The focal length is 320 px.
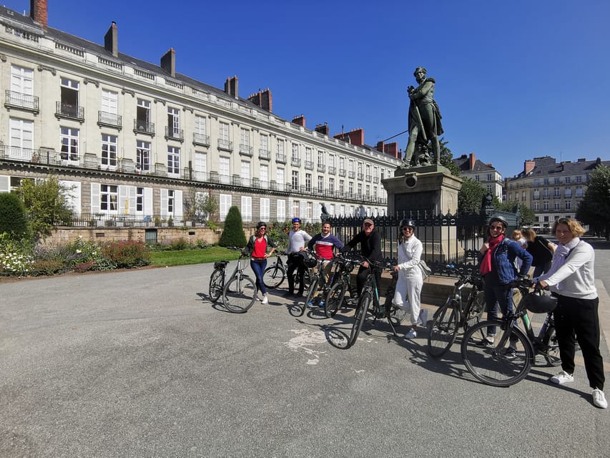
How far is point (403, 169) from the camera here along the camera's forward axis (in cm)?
955

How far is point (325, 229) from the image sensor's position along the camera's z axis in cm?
736

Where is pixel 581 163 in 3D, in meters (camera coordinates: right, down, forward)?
(68.37, -16.17, 79.69)

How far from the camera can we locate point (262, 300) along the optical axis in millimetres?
7566

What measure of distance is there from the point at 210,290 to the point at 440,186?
6422 millimetres

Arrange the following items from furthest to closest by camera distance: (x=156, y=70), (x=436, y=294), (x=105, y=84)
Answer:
1. (x=156, y=70)
2. (x=105, y=84)
3. (x=436, y=294)

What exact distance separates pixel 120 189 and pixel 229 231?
32.8 ft

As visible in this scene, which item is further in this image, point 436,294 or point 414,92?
point 414,92

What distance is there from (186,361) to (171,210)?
29.5m

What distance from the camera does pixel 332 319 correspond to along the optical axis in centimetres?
614

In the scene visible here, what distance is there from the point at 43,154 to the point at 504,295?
31.1m

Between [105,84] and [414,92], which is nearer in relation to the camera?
[414,92]

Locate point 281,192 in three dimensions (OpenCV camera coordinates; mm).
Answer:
(-3025, -4629, 41344)

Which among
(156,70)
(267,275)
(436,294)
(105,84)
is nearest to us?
(436,294)

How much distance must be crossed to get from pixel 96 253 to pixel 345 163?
4262cm

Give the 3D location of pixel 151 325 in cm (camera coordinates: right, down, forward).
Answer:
(-276, 173, 581)

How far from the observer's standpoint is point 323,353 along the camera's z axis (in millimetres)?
4508

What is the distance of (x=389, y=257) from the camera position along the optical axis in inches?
311

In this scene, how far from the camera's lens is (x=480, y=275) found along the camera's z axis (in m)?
4.80

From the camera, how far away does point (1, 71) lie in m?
23.2

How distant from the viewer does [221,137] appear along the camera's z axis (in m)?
35.9

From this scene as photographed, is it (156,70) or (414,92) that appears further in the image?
(156,70)

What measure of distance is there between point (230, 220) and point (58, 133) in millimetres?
14963
